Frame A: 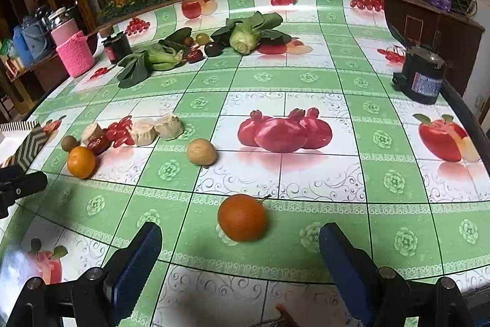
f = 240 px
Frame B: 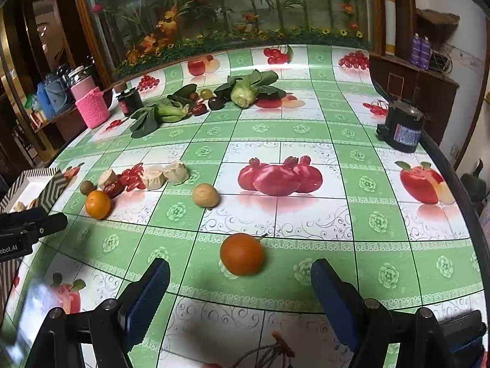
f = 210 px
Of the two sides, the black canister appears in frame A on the left.
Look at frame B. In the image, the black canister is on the left.
